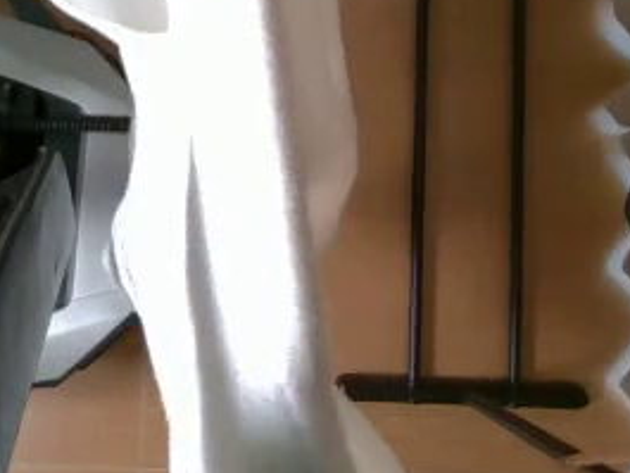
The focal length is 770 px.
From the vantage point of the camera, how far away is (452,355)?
1.20 meters

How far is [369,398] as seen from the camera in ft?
3.91

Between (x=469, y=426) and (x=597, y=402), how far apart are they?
0.668 feet

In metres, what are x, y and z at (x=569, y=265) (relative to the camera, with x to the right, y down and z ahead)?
(0.393, 0.043, 1.204)

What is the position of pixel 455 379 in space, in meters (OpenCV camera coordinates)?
(0.215, 0.219, 1.199)

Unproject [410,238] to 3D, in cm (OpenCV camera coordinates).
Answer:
(14.6, 0.2, 119.5)

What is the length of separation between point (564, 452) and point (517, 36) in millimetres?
644

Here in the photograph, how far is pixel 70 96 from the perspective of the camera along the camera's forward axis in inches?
37.51

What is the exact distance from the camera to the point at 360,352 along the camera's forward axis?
1.19 meters

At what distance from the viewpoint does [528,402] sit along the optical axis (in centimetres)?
119.6

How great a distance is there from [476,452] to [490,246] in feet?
1.04

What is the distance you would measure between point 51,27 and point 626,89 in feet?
2.79

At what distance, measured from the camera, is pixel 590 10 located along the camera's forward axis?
1.21 metres

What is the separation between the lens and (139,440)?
1.31m

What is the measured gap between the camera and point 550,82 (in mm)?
1206

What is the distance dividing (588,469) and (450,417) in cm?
22.5

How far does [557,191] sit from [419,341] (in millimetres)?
316

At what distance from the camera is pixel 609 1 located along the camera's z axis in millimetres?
1209
